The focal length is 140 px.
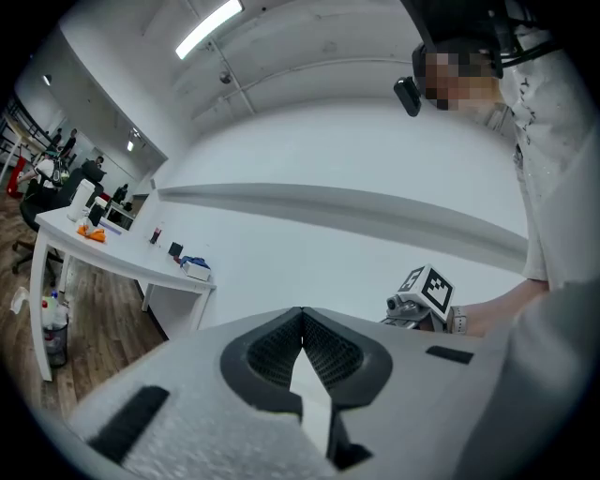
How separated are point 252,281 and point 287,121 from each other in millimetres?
1660

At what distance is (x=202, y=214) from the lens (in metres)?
1.26

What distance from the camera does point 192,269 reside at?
29.47 inches

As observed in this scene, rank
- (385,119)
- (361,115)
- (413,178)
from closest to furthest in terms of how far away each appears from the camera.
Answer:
(413,178) → (385,119) → (361,115)

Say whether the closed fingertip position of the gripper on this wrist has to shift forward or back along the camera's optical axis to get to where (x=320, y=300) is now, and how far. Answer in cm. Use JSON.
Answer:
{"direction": "forward", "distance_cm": 55.1}

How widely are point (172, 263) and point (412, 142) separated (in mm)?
1916

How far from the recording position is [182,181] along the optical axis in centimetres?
149.1

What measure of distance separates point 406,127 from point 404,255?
1.09m

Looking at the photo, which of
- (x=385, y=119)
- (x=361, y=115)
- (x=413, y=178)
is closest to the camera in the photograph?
(x=413, y=178)

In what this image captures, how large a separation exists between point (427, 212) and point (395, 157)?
1.275 ft

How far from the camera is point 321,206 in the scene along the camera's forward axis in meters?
0.89

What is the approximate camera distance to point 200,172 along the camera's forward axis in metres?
1.39

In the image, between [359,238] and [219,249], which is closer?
[359,238]

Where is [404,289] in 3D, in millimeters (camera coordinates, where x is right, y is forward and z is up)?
(175, 200, -87)

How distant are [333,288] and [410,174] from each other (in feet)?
2.45

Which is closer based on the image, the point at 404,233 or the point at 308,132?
the point at 404,233

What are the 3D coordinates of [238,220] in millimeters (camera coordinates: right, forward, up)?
(-487, 1051, 133)

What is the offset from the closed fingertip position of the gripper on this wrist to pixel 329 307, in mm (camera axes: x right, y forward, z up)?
(130, 524, -280)

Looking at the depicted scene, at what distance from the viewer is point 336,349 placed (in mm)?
64

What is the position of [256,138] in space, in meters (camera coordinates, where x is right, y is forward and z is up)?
(-0.482, 1.315, 1.082)

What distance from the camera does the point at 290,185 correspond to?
32.74 inches

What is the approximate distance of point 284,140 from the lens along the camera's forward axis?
1111 mm

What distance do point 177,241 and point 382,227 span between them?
183.9cm

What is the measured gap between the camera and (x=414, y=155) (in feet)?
2.25

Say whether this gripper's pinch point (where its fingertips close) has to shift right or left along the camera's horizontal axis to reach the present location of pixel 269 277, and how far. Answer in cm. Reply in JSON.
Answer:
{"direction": "left", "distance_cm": 18.7}

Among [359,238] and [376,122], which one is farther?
[376,122]

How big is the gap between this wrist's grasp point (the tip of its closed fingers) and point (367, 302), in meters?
0.63
